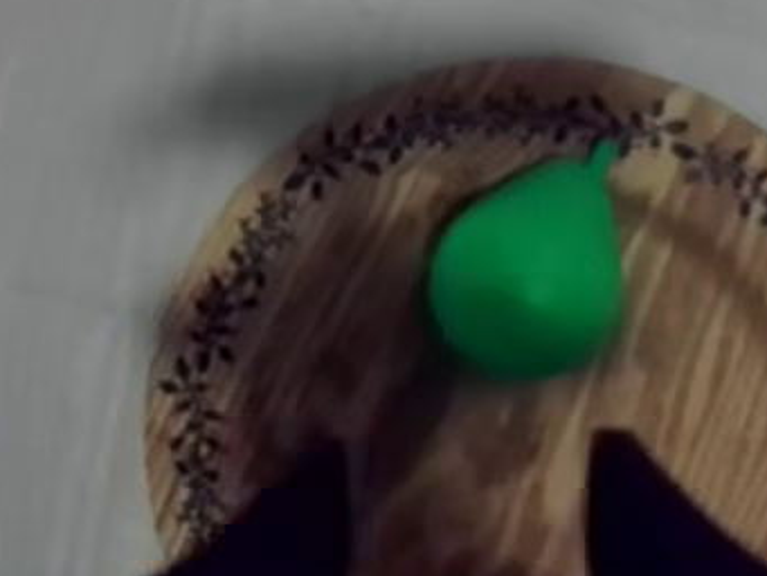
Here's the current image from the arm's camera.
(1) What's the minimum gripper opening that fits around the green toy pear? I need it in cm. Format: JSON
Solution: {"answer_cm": 6.7}
